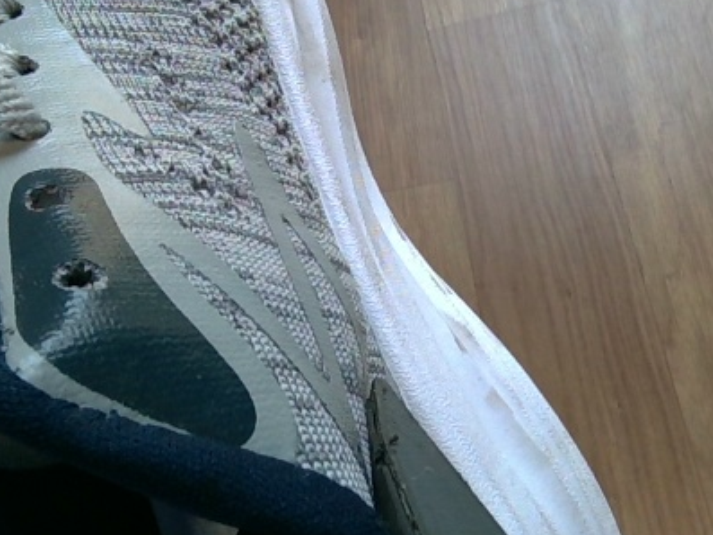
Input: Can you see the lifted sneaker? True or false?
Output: true
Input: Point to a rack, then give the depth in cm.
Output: not found
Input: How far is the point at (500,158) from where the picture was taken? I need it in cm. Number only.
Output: 55.9
